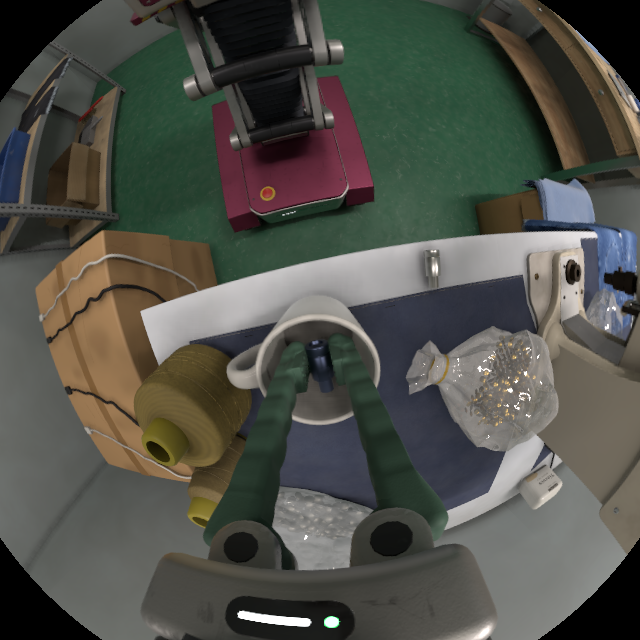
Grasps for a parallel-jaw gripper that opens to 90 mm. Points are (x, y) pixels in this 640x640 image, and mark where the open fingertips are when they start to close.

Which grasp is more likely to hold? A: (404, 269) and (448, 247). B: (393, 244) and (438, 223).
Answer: A

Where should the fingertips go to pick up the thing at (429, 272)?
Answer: [[413, 270], [444, 266]]

